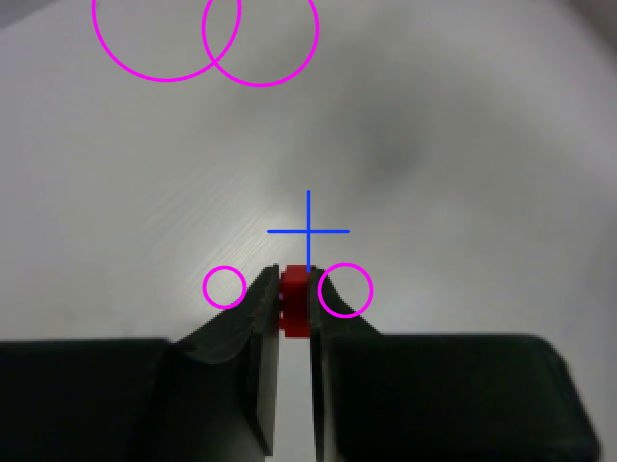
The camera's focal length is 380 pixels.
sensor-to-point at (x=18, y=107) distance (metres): 0.26
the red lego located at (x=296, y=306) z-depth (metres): 0.13
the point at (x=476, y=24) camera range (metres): 0.49
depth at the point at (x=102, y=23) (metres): 0.30
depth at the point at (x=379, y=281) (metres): 0.33
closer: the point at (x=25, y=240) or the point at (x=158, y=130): point at (x=25, y=240)
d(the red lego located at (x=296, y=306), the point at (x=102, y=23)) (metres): 0.30
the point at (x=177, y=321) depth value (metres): 0.26
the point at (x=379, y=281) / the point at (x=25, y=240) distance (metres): 0.26
